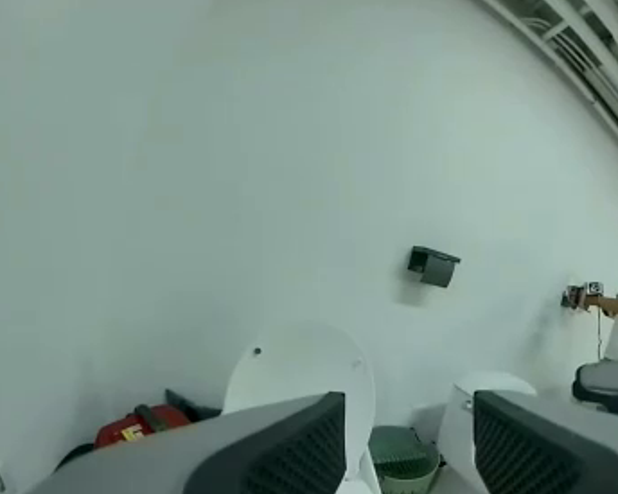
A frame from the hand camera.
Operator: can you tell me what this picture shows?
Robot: a gripper's two fingers in front of a white toilet with its lid up, with a green bin beside it, something red on the left and a dark fixture on the pale wall.
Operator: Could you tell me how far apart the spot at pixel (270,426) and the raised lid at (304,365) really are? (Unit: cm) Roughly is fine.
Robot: 65
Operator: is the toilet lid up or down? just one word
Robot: up
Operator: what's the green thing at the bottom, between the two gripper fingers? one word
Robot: bin
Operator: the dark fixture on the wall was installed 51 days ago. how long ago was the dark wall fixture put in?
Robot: it was installed 51 days ago.
